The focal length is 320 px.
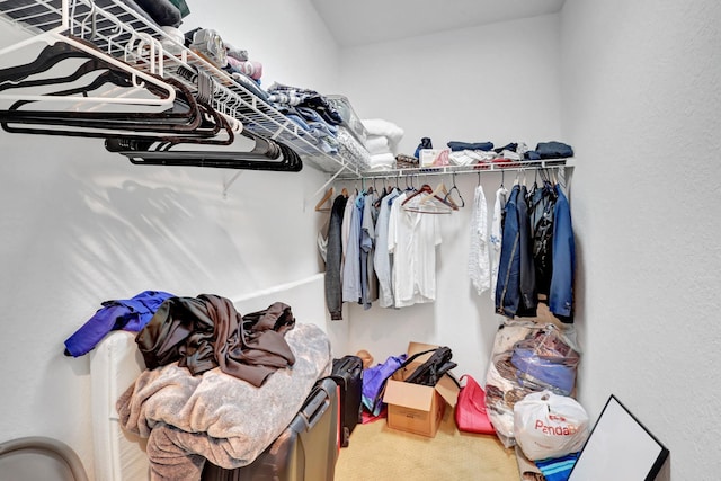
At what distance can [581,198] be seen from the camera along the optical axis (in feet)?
6.57

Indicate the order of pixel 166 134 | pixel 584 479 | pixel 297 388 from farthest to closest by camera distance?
pixel 584 479 → pixel 297 388 → pixel 166 134

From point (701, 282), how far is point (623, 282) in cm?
54

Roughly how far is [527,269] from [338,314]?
1.36m

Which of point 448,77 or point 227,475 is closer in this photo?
point 227,475

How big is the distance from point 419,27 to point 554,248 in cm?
208

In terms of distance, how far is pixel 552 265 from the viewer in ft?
6.79

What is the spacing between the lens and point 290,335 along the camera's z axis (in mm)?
1186

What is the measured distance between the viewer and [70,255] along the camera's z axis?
88 centimetres

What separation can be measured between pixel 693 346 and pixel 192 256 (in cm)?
176

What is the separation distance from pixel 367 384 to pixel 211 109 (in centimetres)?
228

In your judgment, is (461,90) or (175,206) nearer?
(175,206)

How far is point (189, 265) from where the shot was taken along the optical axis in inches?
50.7

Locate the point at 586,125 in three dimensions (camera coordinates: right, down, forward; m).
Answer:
(1.34, -0.68, 1.92)

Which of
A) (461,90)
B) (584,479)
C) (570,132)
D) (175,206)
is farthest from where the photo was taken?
(461,90)

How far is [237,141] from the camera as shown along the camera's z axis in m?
1.53

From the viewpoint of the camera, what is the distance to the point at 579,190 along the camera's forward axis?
2047mm

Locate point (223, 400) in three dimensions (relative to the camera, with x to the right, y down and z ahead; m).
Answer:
(-0.33, 0.39, 0.78)

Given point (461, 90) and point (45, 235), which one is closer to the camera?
point (45, 235)

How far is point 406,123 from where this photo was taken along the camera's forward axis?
9.39ft

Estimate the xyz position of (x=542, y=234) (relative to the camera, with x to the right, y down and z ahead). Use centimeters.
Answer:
(120, -4, 214)

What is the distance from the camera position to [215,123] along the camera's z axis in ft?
2.51

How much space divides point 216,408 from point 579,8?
2831 mm
